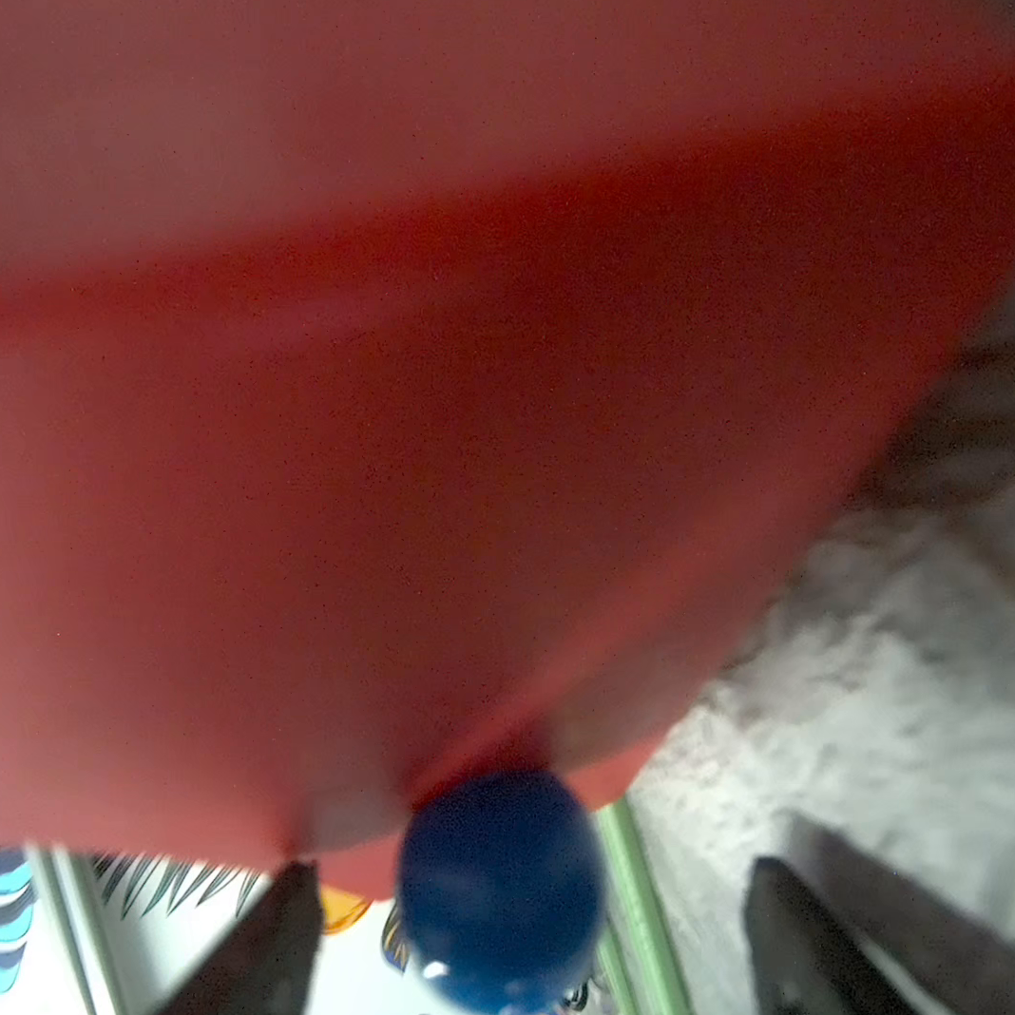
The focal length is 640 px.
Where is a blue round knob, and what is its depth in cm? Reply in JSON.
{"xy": [523, 946], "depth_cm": 7.6}
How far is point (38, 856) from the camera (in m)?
0.51
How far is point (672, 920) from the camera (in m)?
0.17
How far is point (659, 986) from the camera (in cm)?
18.6
